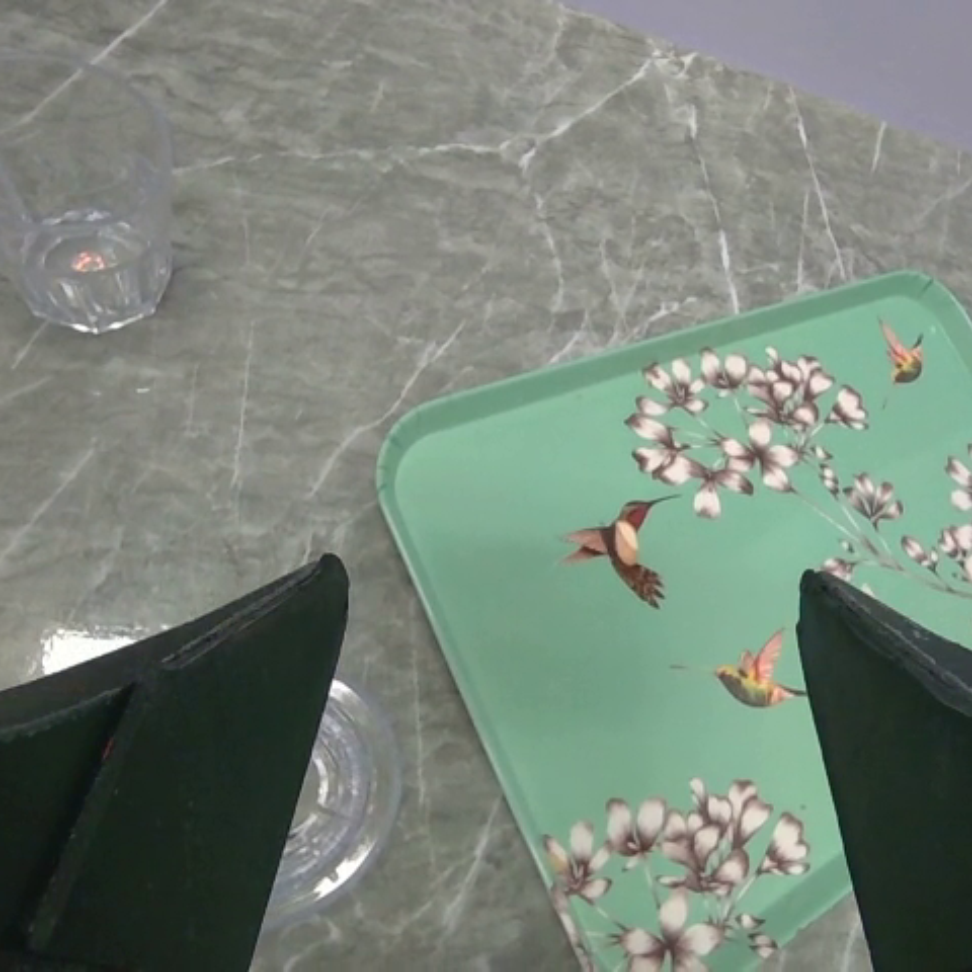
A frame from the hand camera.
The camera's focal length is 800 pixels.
> How far should the end effector advance along its axis to be level with the mint-green hummingbird-print tray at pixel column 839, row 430 in m? Round it.
~0.28 metres.
> The mint-green hummingbird-print tray - right of the hand or not?
Yes.
